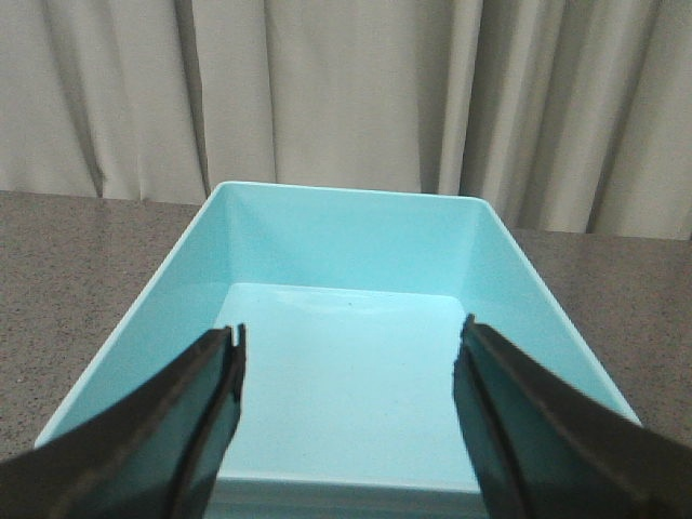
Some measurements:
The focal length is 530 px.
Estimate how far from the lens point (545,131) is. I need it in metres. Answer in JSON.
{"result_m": 0.676}
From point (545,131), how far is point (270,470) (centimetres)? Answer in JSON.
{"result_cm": 54.1}
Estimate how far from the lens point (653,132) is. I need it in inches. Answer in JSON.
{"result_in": 25.5}
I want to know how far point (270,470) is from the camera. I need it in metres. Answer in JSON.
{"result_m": 0.312}
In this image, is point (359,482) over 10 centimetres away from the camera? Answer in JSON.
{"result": true}
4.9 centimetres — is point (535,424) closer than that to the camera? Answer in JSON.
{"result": false}
